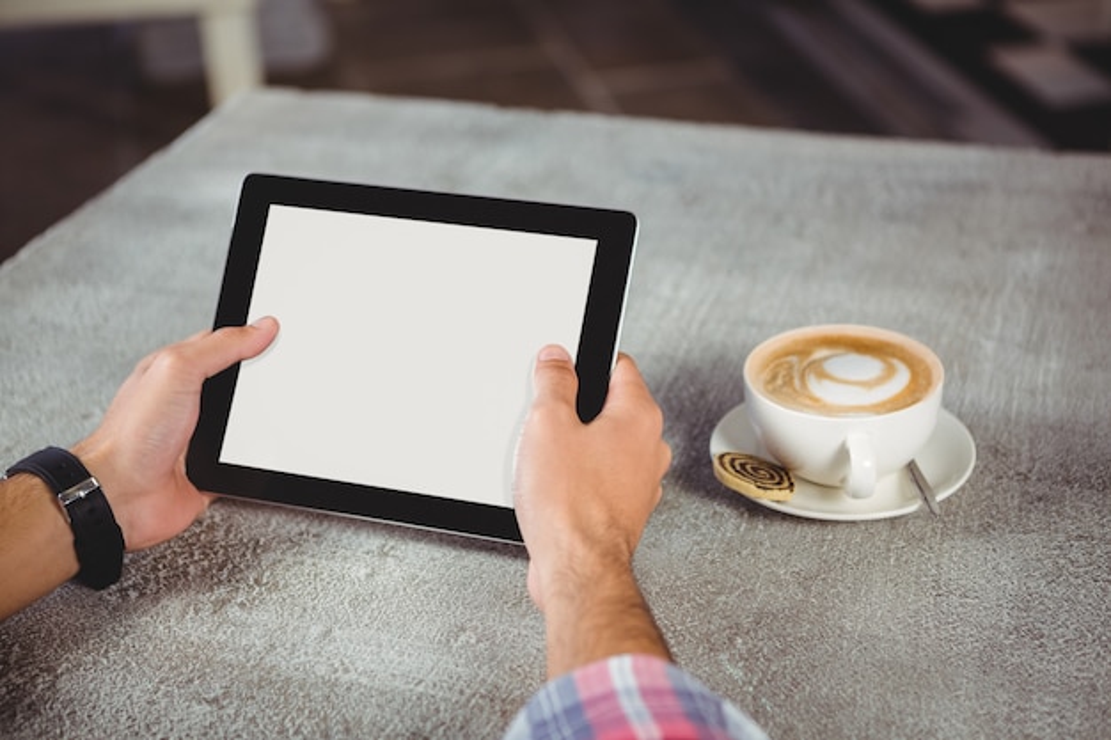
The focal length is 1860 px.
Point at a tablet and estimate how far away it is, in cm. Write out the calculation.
Pixel: (403, 345)
Edges: (190, 444), (634, 245)
Size in pixels = sqrt((634 - 190)^2 + (444 - 245)^2) = 487 px
True size: about 27.4 cm
Distance from the camera = focal length * true size / size in pixels = 1860 * 27.4 / 487 = 104.6 cm
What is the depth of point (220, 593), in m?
1.013
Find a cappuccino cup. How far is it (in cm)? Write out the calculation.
Pixel: (843, 401)
Edges: (746, 396), (939, 407)
Size in pixels = sqrt((939 - 746)^2 + (407 - 396)^2) = 193 px
True size: about 10.8 cm
Distance from the camera = focal length * true size / size in pixels = 1860 * 10.8 / 193 = 104.1 cm
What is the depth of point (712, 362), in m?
1.214
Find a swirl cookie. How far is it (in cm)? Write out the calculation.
Pixel: (753, 476)
Edges: (714, 462), (794, 490)
Size in pixels = sqrt((794 - 714)^2 + (490 - 462)^2) = 85 px
True size: about 4.8 cm
Distance from the camera = focal length * true size / size in pixels = 1860 * 4.8 / 85 = 105.0 cm
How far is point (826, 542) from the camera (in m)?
1.034
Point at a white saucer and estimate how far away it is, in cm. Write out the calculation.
Pixel: (888, 492)
Edges: (710, 456), (969, 474)
Size in pixels = sqrt((969 - 710)^2 + (474 - 456)^2) = 260 px
True size: about 14.7 cm
Distance from the camera = focal length * true size / size in pixels = 1860 * 14.7 / 260 = 105.2 cm
